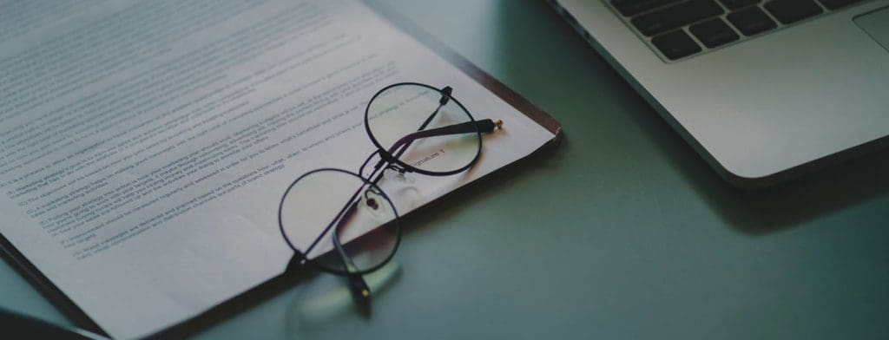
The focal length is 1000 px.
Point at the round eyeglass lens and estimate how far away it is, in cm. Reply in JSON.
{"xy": [339, 221], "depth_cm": 45.1}
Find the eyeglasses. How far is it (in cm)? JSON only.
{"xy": [360, 192], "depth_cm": 46.1}
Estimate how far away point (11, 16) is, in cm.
56.7
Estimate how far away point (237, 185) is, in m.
0.467
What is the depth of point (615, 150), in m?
0.495
